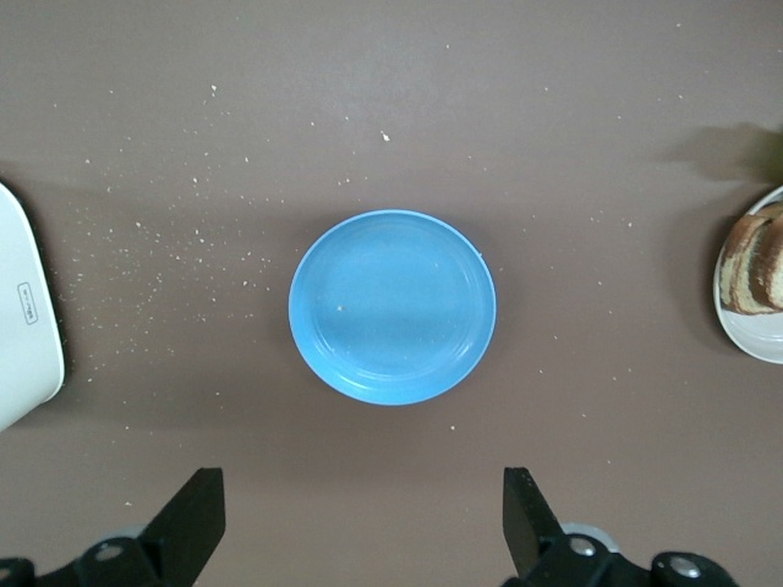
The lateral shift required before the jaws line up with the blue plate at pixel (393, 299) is 0.7 cm right.
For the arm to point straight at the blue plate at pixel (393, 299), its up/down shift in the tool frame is 3.5 cm up.
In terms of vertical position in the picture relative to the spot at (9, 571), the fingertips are further up.
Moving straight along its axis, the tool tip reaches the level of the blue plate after 30.8 cm.
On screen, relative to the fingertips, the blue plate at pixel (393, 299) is higher.
